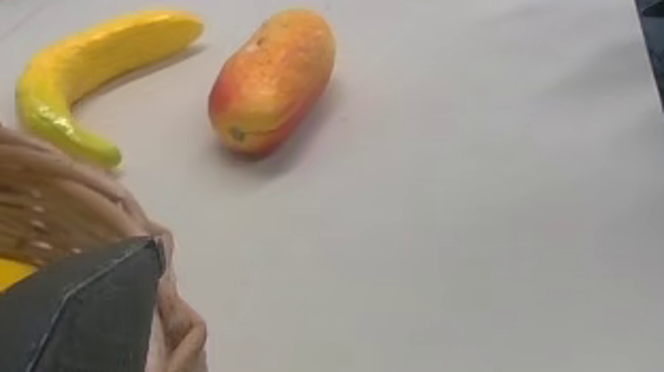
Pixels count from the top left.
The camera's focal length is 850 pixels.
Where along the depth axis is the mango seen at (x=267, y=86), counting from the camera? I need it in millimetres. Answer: 387 mm
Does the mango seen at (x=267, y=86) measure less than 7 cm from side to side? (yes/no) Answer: yes
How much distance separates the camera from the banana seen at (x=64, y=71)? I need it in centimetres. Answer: 43.9 cm
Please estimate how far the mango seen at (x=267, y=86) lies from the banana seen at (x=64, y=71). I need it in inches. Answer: 4.9 in
